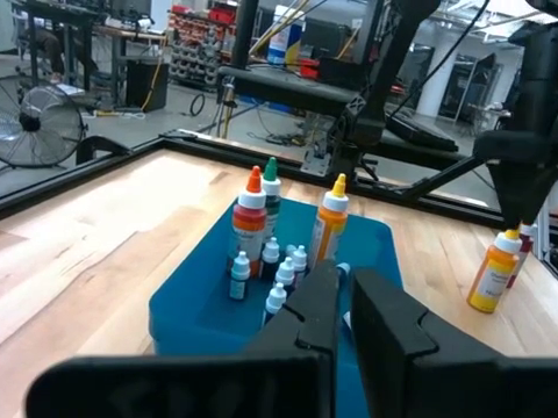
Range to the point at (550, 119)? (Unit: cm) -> 34.7
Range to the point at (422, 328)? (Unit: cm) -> 6.5
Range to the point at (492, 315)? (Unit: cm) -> 43.1
